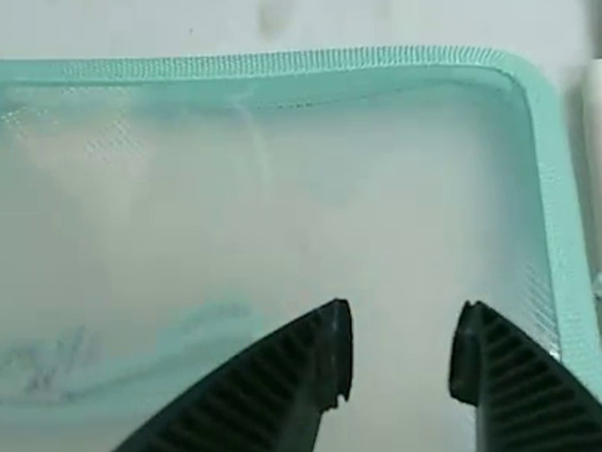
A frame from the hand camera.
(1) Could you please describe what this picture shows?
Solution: A translucent pouch-like item with teal fabric edging lies on a pale surface, with two dark ridged gripper fingers in front of it.
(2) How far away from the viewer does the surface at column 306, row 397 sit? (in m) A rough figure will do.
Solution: 0.11
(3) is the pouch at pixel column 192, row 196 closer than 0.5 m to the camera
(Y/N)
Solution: Y
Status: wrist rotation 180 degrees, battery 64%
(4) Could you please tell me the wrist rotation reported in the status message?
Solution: 180 degrees
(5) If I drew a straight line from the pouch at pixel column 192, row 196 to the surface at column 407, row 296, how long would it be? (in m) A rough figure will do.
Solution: 0.07
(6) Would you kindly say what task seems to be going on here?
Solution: The open gripper seems to be positioned over a flat, see-through item, perhaps to pick it up.
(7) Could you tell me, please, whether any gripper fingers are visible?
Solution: Yes, two of them.
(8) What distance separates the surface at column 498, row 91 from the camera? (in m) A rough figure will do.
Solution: 0.20
